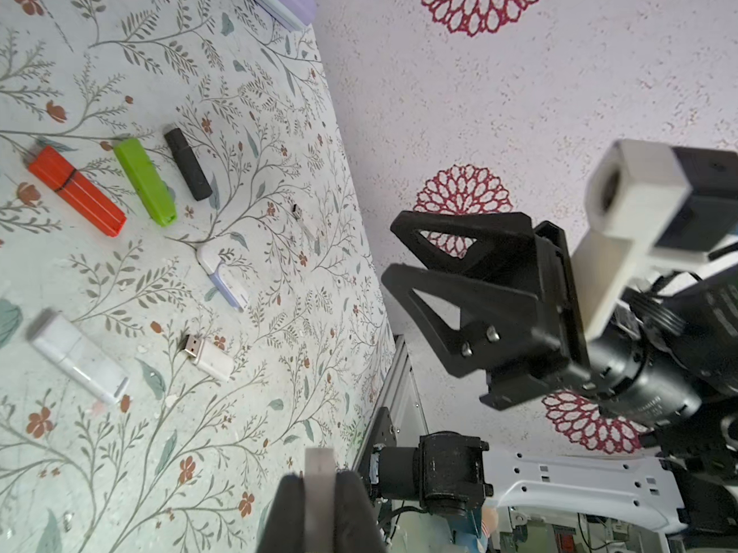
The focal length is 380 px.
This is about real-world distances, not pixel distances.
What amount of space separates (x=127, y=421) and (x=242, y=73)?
329 millimetres

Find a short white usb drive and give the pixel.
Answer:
(208,356)

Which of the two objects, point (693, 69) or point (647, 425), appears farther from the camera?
point (693, 69)

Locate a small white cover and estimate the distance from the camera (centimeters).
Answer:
(320, 520), 8.2 centimeters

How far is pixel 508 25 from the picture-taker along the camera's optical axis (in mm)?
630

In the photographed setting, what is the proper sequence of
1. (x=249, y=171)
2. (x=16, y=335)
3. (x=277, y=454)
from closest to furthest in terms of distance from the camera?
(x=16, y=335), (x=277, y=454), (x=249, y=171)

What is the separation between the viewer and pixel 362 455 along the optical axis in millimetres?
512

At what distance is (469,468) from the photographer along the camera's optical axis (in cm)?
47.9

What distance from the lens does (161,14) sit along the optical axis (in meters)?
0.29

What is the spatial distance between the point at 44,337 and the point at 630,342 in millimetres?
311

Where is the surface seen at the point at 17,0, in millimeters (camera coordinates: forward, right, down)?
(187, -191, -141)

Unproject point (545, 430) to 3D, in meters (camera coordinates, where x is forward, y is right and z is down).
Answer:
(0.831, 0.359, 0.300)

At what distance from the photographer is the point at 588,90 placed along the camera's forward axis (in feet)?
2.07

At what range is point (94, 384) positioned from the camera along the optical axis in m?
0.19

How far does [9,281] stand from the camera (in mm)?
164

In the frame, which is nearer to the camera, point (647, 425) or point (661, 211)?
point (661, 211)

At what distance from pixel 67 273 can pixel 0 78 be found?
9.7 cm

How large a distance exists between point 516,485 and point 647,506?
12.9 centimetres

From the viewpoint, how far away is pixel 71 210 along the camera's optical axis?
0.644 ft
